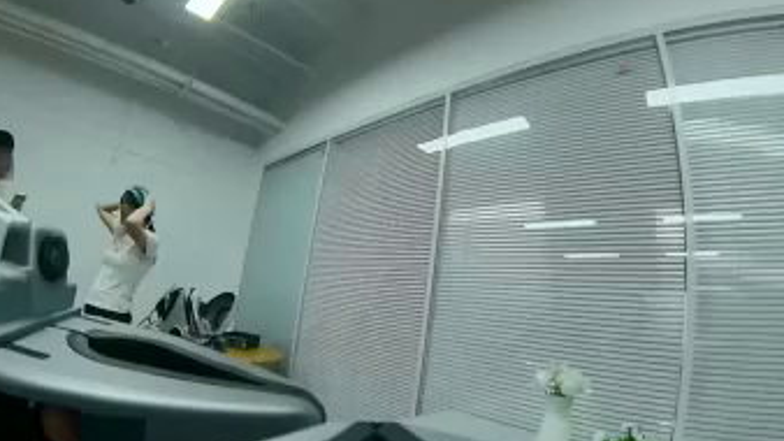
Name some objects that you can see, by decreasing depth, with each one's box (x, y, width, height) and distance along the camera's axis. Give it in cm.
black chair: [197, 292, 40, 45], 231.7 cm
yellow stool: [225, 346, 60, 28], 216.7 cm
black chair: [139, 288, 49, 44], 206.4 cm

